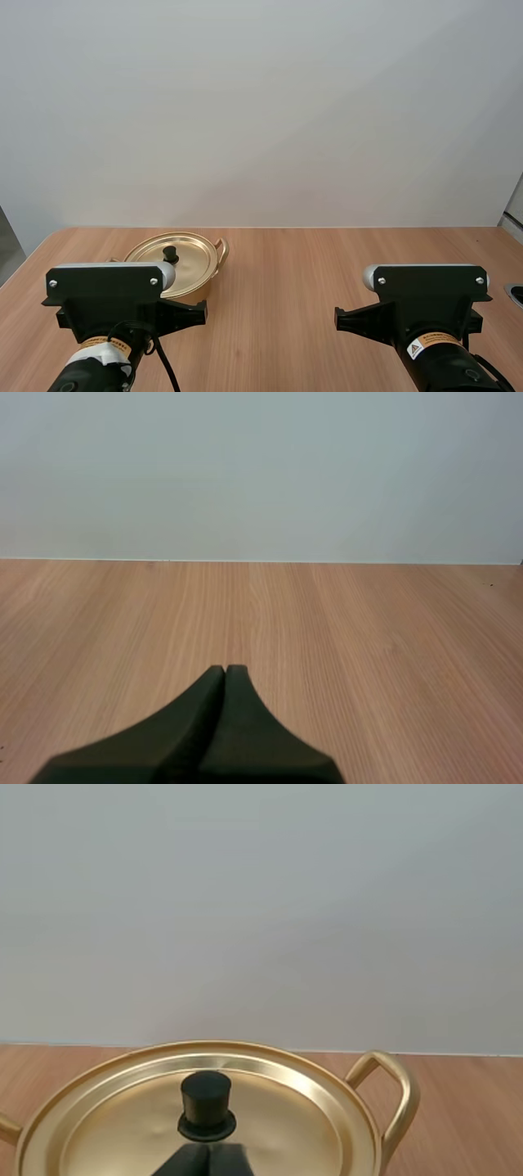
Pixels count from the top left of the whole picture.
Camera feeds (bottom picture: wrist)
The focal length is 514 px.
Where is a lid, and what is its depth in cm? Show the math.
Location: (272, 1130)
Edges: (19, 1140), (379, 1148)
Span in pixels = sqrt((379 - 19)**2 + (1148 - 1140)**2) = 360 px
Physical span ~ 16.5 cm
Distance from the camera = focal length * physical span / span in pixels = 514 * 16.5 / 360 = 23.6 cm
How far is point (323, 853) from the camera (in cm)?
37.1
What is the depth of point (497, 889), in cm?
38.5
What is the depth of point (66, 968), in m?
0.415
